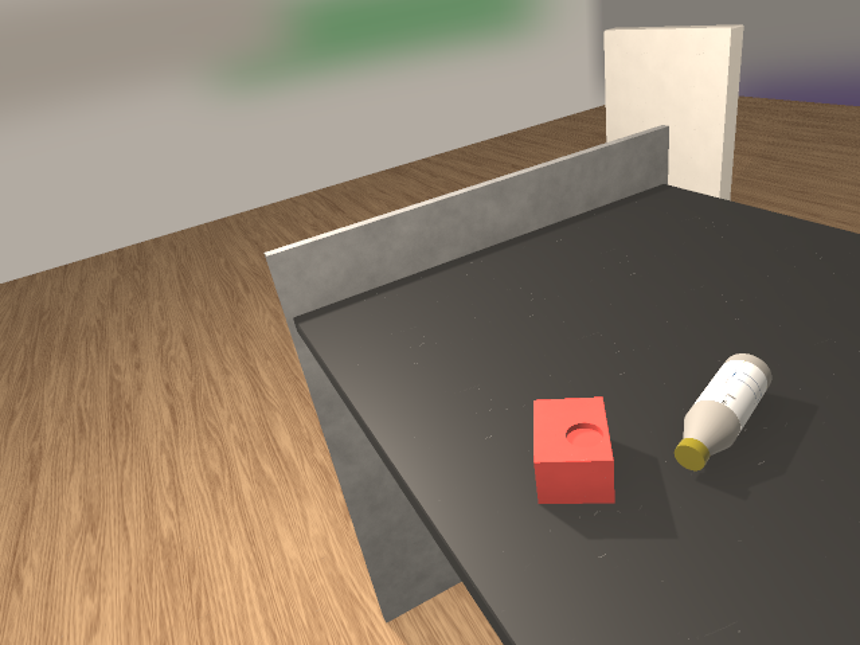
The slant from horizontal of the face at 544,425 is 0 deg.
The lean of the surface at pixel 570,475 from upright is 0 deg.
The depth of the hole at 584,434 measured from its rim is 7mm.
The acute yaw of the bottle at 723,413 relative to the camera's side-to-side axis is 48 deg.
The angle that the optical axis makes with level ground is 29 deg.
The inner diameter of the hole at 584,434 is 37mm.
